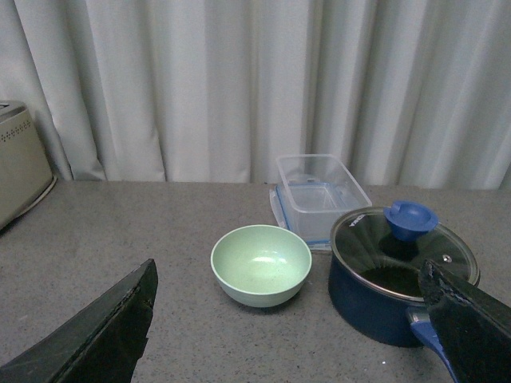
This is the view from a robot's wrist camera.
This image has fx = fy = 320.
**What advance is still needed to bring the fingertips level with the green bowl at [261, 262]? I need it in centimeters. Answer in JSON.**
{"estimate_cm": 28.6}

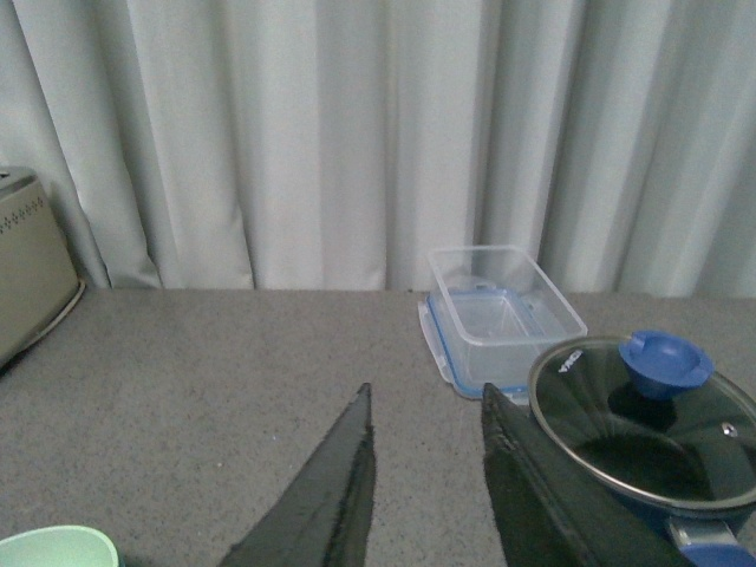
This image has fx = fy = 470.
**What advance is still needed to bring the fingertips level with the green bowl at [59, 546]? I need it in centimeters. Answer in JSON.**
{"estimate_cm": 10.0}

